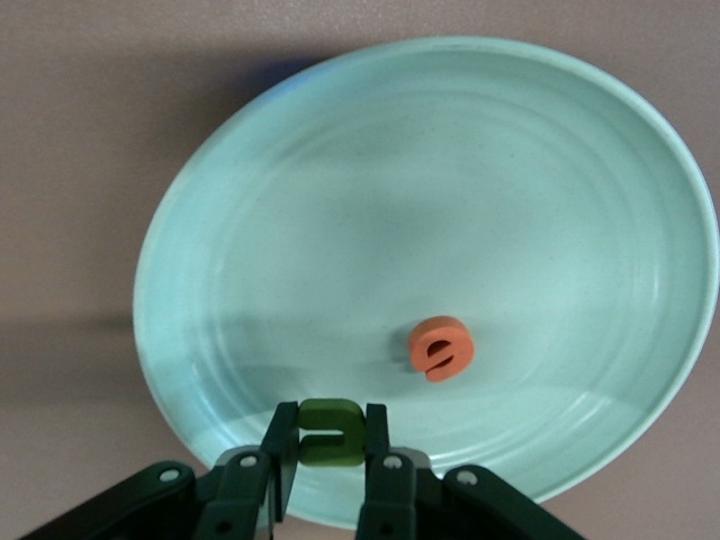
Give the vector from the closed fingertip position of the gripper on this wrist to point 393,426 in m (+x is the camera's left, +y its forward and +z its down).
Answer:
(-0.024, 0.028, 0.009)

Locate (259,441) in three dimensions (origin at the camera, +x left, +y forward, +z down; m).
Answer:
(0.043, 0.182, 0.071)

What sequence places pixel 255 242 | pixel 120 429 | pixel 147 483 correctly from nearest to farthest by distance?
pixel 147 483
pixel 255 242
pixel 120 429

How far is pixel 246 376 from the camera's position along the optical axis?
17.2 cm

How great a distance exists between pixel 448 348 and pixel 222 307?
87 mm

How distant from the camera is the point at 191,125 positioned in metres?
0.14

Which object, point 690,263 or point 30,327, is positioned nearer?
point 690,263

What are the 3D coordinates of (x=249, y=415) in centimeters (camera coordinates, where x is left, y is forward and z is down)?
(4.6, 17.7, 5.9)

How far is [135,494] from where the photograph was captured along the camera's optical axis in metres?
0.10

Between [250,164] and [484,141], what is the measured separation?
0.07m

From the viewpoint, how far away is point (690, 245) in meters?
0.14

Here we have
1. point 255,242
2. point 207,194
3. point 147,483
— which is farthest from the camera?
point 255,242

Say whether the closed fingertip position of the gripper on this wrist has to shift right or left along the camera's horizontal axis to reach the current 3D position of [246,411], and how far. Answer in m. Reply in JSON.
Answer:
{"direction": "left", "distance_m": 0.036}

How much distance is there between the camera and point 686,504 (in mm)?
233

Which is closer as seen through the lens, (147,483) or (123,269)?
(147,483)

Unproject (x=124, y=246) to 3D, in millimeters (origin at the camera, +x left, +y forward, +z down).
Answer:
(86, 156, -9)

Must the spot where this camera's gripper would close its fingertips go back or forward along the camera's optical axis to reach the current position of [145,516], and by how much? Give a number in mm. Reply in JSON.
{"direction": "back", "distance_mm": 67}

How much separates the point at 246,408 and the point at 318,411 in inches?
1.69

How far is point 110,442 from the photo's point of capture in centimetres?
19.8

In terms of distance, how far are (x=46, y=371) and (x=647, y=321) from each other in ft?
0.79

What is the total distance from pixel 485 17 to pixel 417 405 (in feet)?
0.48

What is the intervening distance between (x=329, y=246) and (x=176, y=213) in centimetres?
5.2

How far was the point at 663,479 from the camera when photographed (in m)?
0.22

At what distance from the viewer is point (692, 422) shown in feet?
0.68

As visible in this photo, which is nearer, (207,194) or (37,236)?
(207,194)

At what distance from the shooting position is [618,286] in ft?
0.54

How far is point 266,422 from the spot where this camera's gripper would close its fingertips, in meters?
0.03
